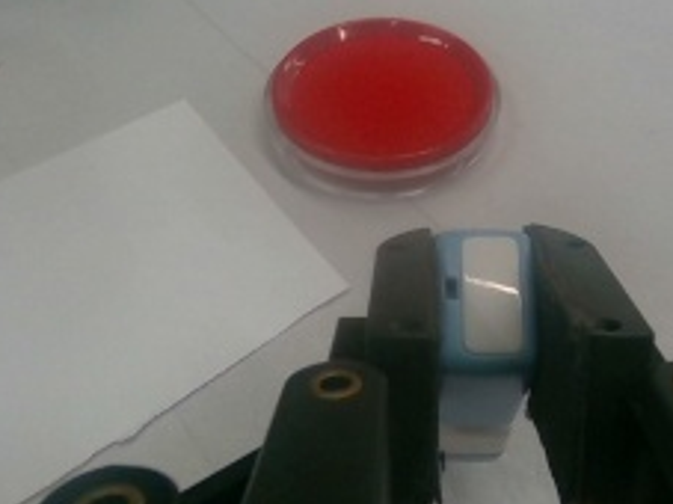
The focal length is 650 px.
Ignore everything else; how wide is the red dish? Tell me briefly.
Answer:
About 75 mm across.
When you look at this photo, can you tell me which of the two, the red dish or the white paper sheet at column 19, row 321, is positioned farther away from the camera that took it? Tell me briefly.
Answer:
The red dish, by depth.
